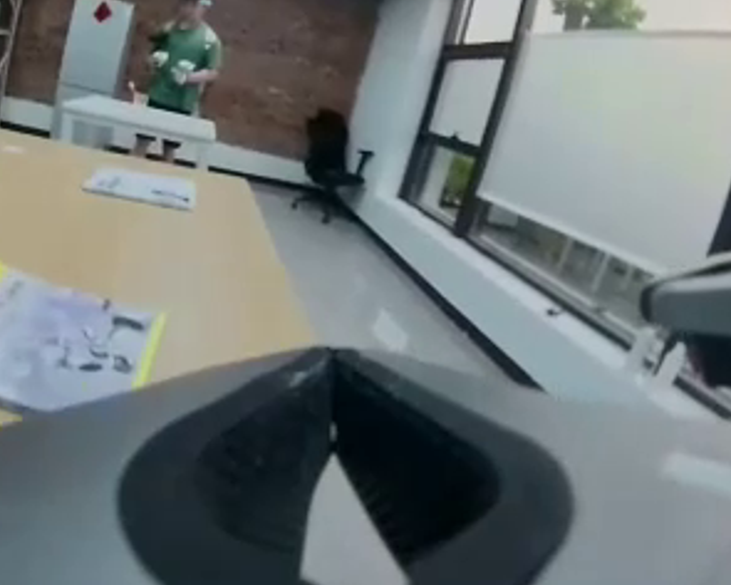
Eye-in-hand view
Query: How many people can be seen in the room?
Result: One person can be seen.
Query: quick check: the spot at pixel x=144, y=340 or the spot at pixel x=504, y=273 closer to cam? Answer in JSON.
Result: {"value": "spot at pixel x=144, y=340"}
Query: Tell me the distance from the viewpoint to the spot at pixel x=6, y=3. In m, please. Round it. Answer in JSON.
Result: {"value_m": 1.8}
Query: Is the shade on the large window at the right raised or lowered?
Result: It is lowered over most of the window.
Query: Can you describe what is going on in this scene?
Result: The camera looks out over dark gripper fingers toward a light wooden table with printed papers or booklets on it. Behind the table, a person in a green top stands at a small white table in front of a brick wall. A black office chair sits in the corner, and large dark-framed windows line the right side of the room.
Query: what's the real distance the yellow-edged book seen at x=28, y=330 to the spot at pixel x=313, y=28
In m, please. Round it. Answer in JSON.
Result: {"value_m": 3.8}
